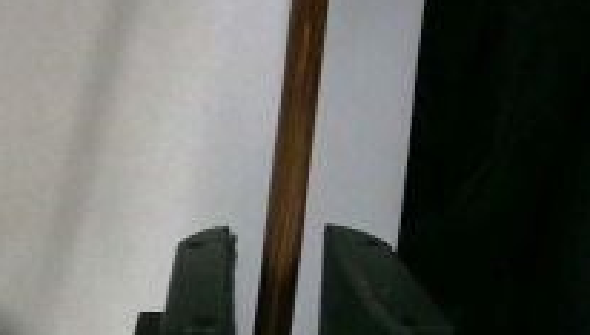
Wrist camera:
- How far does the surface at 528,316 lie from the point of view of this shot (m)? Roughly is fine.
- About 0.24 m.
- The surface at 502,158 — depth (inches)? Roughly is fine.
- Roughly 10 in from the viewpoint.
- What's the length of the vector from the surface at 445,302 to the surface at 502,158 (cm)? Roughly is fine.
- Looks like 6 cm.
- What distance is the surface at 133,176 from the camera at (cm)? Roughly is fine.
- About 16 cm from the camera.
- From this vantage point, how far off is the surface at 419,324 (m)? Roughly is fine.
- About 0.07 m from the camera.
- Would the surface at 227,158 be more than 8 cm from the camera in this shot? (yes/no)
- Yes.
